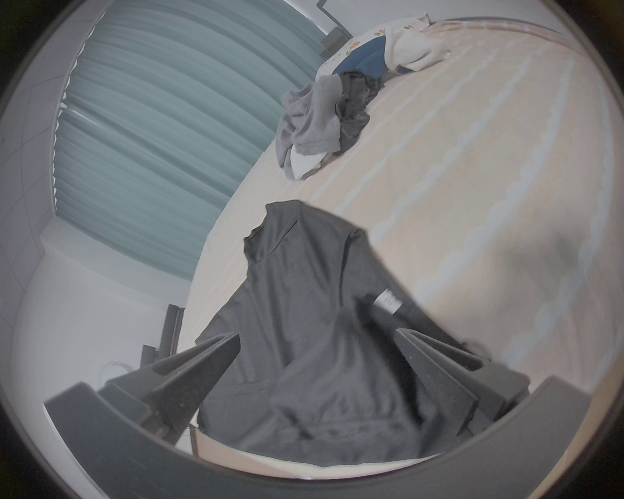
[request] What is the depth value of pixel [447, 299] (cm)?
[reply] 10.0
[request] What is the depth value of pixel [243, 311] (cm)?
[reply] 31.2
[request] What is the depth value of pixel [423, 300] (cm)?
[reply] 11.3
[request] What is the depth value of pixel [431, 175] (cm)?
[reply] 14.4
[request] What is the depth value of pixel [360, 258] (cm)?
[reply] 17.0
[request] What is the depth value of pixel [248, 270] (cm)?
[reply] 34.2
